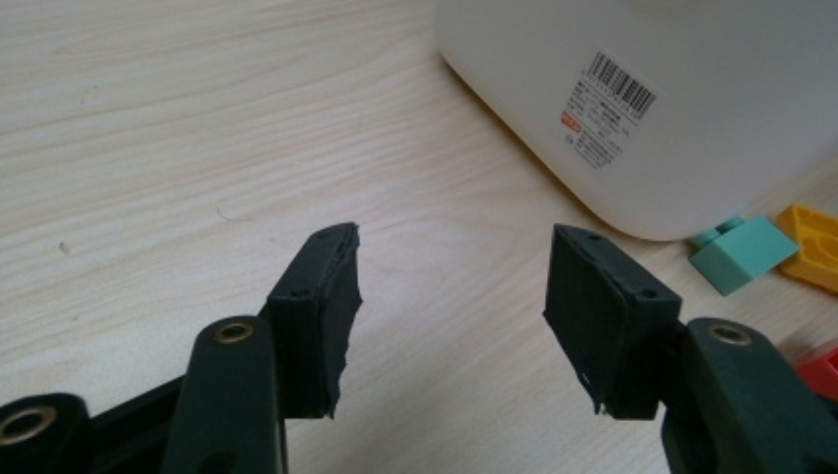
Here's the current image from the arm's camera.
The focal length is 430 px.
The paper barcode label located at column 609, row 103 has a width of 3 centimeters.
Relative to the camera, the teal block located at column 746, row 245 sits at a depth of 16 centimeters.
